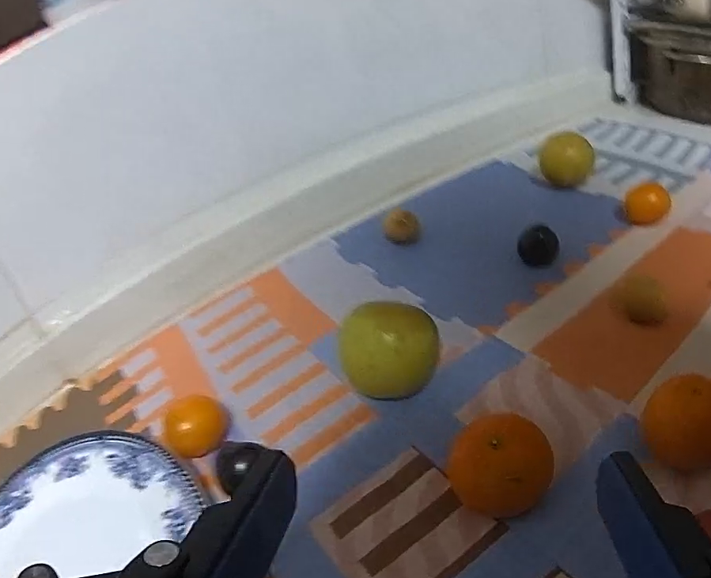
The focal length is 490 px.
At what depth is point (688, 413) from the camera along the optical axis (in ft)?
0.483

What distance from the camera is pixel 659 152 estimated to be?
41.1 centimetres

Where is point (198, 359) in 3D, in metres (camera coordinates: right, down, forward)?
(-0.108, 0.045, 0.316)

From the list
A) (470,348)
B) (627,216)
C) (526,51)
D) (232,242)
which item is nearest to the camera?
(470,348)

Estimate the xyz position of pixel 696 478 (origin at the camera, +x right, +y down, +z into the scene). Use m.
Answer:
(0.136, 0.077, 0.151)

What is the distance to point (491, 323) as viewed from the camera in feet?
0.880

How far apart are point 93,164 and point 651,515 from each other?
1.229 feet

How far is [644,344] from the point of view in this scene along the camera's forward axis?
220 mm

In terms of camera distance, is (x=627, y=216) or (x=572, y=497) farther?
(x=627, y=216)

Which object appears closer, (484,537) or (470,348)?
(484,537)

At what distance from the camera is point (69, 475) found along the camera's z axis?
24.2cm

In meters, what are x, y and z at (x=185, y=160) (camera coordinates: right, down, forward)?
(-0.134, -0.100, 0.354)

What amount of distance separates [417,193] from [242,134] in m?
0.171

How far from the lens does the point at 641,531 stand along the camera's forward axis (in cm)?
7.2

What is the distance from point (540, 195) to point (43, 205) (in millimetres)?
394

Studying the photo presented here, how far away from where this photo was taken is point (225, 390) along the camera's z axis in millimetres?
282

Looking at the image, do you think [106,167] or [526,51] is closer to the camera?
[106,167]

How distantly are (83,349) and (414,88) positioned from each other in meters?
0.370

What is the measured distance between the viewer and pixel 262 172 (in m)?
0.393

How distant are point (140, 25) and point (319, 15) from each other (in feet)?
0.482

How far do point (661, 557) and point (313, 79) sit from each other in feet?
1.316

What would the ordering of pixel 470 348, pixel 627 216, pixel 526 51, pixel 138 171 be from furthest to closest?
pixel 526 51 > pixel 138 171 > pixel 627 216 > pixel 470 348

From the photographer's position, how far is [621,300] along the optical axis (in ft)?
0.830
